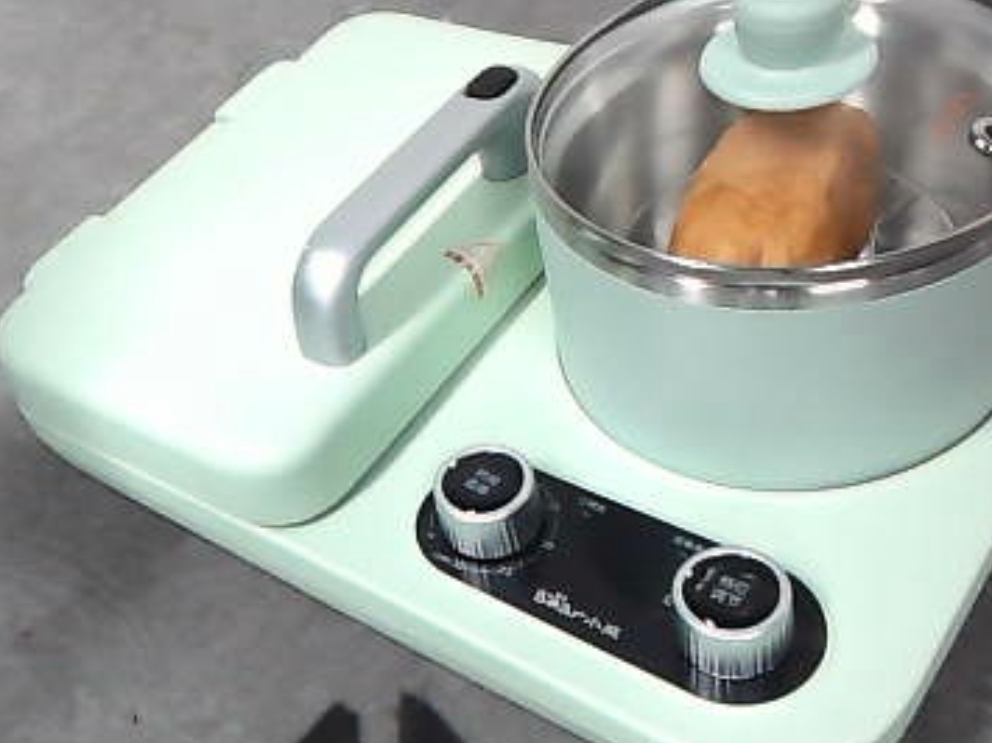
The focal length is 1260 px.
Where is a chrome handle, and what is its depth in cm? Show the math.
Position in the image: (387, 219)
Endpoints: (297, 337), (535, 73)
Apparent size = sqrt((535 - 297)^2 + (337 - 73)^2) = 355 px
Physical size: about 13.0 cm
Distance = focal length * physical size / apparent size = 1260 * 13.0 / 355 = 46.1 cm
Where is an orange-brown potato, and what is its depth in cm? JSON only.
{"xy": [775, 188], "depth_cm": 37.0}
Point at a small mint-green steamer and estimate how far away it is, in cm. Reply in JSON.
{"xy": [794, 350], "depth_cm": 35.2}
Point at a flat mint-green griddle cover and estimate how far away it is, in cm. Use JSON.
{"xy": [252, 311], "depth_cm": 45.9}
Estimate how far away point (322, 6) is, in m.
0.78
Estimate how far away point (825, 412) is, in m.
0.37
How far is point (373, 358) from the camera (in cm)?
43.1
